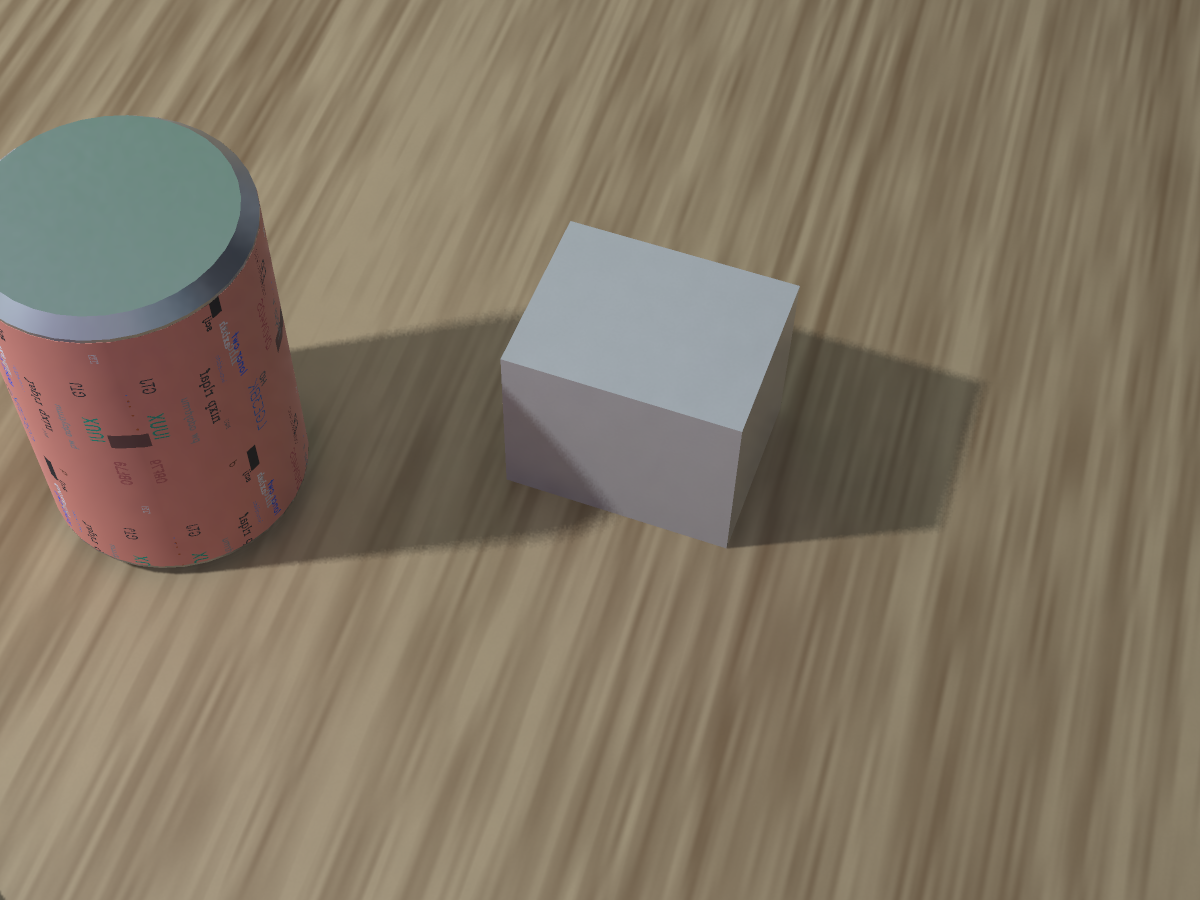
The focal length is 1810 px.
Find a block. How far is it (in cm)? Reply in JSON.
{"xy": [646, 381], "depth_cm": 47.9}
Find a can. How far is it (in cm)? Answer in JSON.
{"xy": [147, 339], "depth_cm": 42.7}
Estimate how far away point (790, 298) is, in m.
0.496
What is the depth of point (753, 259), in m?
0.580
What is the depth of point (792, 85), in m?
0.626
